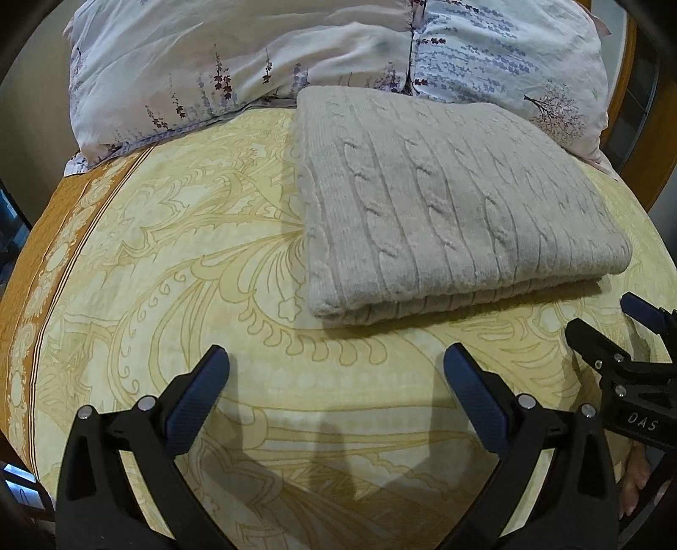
Along the camera's viewing axis, the bed @ (169,254) is 14 cm out.
Comparing the grey knit sweater @ (444,203) with the pillows @ (237,64), the nearer to the camera is the grey knit sweater.
The distance between the lens and pixel (228,73) is 21 cm.
The camera's distance to pixel (403,484) comes out to 8 cm.
The camera sees pixel (333,453) at a depth of 9 cm.
The range from the camera to pixel (441,481) is 8 cm.
The picture puts pixel (461,449) at a depth of 9 cm.
The distance from the camera to pixel (426,213) is 11 cm.
